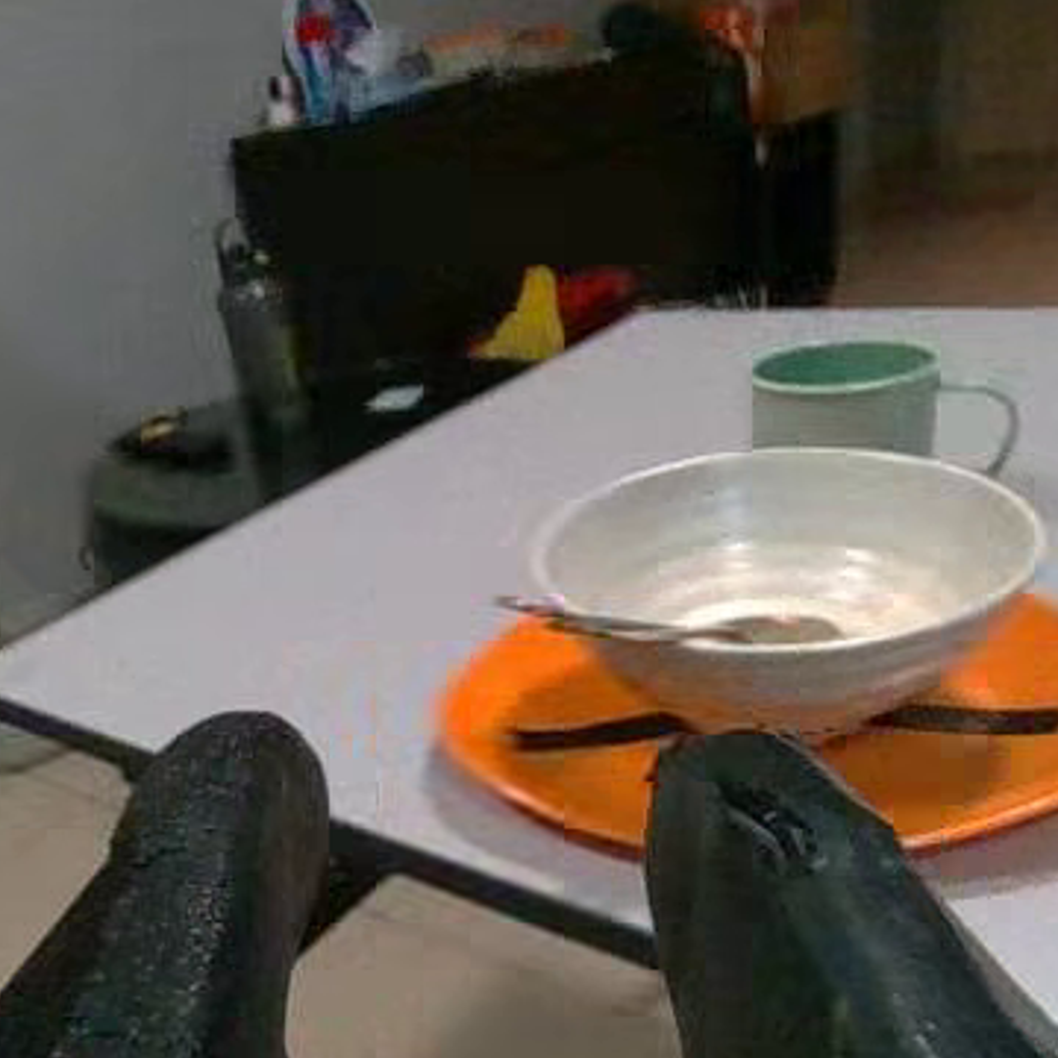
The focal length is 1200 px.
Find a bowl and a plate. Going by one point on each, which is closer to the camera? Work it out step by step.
Bowl: at (900, 548), depth ≈ 43.4 cm
Plate: at (947, 789), depth ≈ 37.4 cm
Comparison: 37.4 < 43.4
Answer: plate
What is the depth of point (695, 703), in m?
0.375
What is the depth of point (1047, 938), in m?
0.325
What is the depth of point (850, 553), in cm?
44.7
